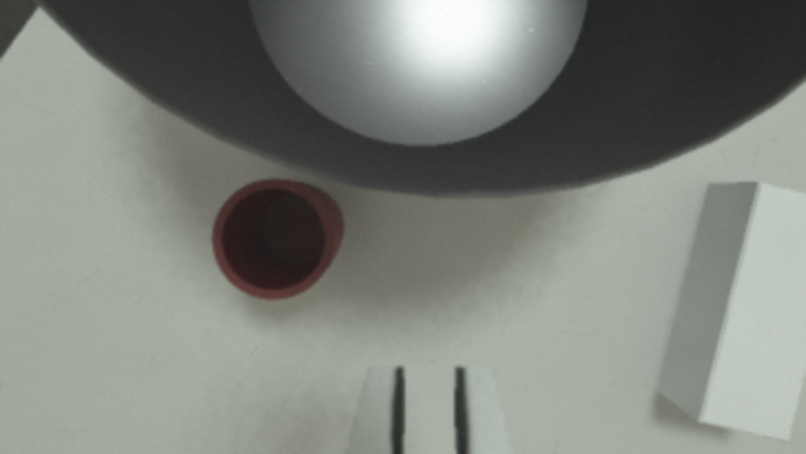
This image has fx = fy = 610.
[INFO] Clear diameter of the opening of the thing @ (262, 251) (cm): 4
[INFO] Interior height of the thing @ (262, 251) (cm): 6
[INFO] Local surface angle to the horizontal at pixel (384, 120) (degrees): 0
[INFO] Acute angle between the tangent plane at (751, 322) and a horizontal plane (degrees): 0
